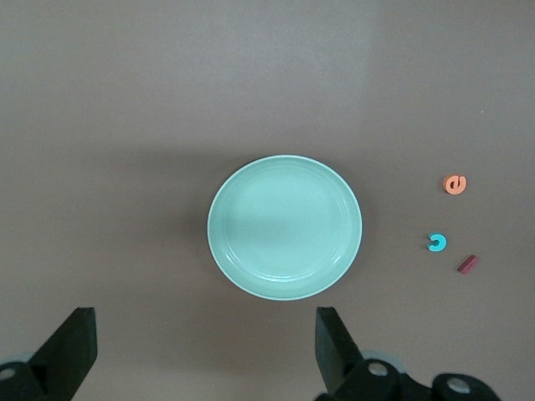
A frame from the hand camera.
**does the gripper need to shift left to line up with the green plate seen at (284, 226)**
Nope

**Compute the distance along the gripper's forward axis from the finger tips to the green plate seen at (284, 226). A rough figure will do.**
33 cm

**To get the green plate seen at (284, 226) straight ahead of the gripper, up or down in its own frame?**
Down

